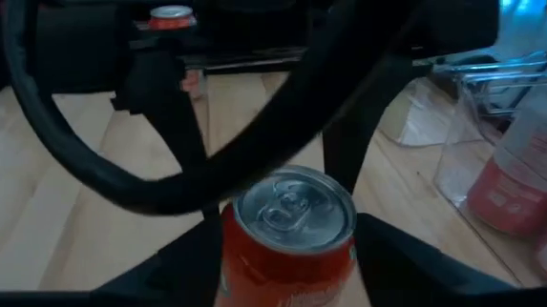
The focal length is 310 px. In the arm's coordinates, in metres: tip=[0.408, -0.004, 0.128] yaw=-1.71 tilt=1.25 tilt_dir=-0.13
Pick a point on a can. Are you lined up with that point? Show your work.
Can: pixel (289, 220)
Going straight down, the gripper lands at: (280, 252)
Offset right in the picture ≈ 0.005 m
Offset up in the picture ≈ 0.017 m
Picture right, in the arm's axes = (cos(yaw), sin(yaw)) = (cos(-1.71), sin(-1.71)) = (-0.139, -0.990)
Picture up, in the arm's axes = (-sin(yaw), cos(yaw)) = (0.990, -0.139)
Move = offset right * picture right + offset up * picture up = 0.005 * (-0.139, -0.990) + 0.017 * (0.990, -0.139) = (0.016, -0.007) m
Target = tip + move = (0.408, -0.004) + (0.016, -0.007) = (0.424, -0.011) m
Length of the move = sqrt(0.016^2 + (-0.007)^2) = 0.017 m
Lined up (within 0.02 m)? 0.017 < 0.02, so yes
